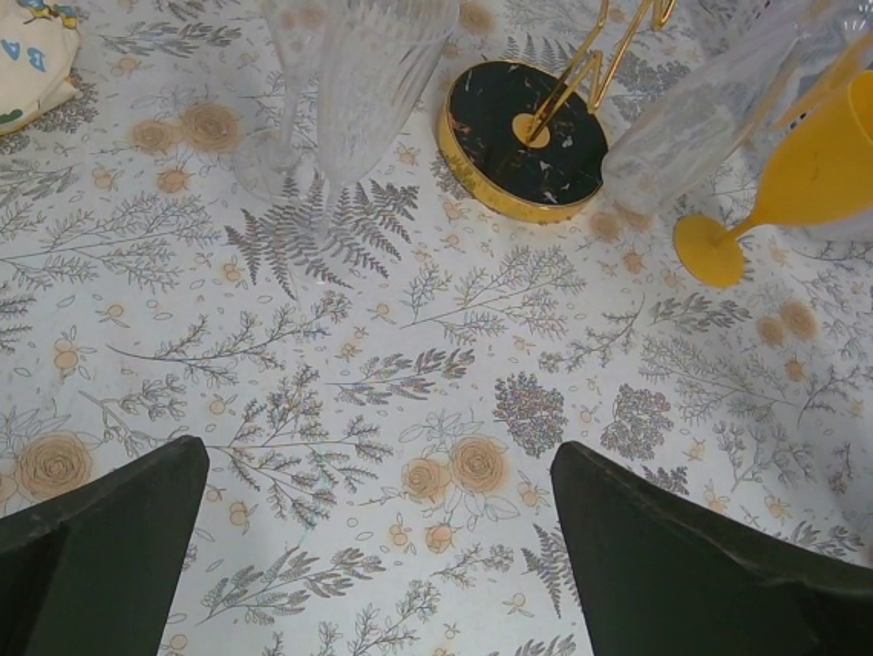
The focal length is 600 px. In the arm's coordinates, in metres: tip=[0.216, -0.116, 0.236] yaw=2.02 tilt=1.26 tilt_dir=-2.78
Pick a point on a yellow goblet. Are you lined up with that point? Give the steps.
Yellow goblet: at (817, 183)
Going straight down, the gripper lands at: (276, 541)
Gap right in the picture: about 0.345 m
Gap up in the picture: about 0.238 m
Picture right, in the arm's axes = (cos(yaw), sin(yaw)) = (cos(2.02), sin(2.02)) = (-0.434, 0.901)
Picture up, in the arm's axes = (-sin(yaw), cos(yaw)) = (-0.901, -0.434)
Move = gap right * picture right + gap up * picture up = 0.345 * (-0.434, 0.901) + 0.238 * (-0.901, -0.434) = (-0.364, 0.208) m
Target = tip + move = (0.216, -0.116) + (-0.364, 0.208) = (-0.148, 0.092) m
Distance to move = sqrt((-0.364)^2 + 0.208^2) = 0.419 m
Lined up (within 0.02 m)? 0.419 >= 0.02, so no
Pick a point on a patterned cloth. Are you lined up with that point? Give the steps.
Patterned cloth: at (95, 310)
Going straight down, the gripper lands at: (276, 541)
Gap right in the picture: about -0.122 m
Gap up in the picture: about 0.138 m
Picture right, in the arm's axes = (cos(yaw), sin(yaw)) = (cos(2.02), sin(2.02)) = (-0.434, 0.901)
Picture up, in the arm's axes = (-sin(yaw), cos(yaw)) = (-0.901, -0.434)
Move = gap right * picture right + gap up * picture up = -0.122 * (-0.434, 0.901) + 0.138 * (-0.901, -0.434) = (-0.071, -0.170) m
Target = tip + move = (0.216, -0.116) + (-0.071, -0.170) = (0.145, -0.286) m
Distance to move = sqrt((-0.071)^2 + (-0.170)^2) = 0.184 m
Lined up (within 0.02 m)? 0.184 >= 0.02, so no
